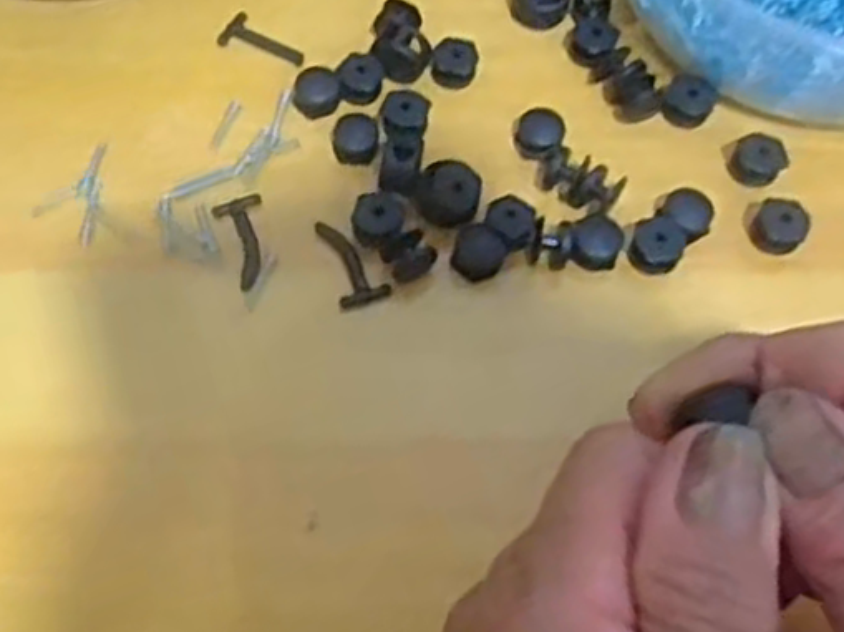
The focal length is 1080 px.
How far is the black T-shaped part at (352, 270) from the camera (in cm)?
28.9
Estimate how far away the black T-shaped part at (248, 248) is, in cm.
29.2
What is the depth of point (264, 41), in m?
0.33
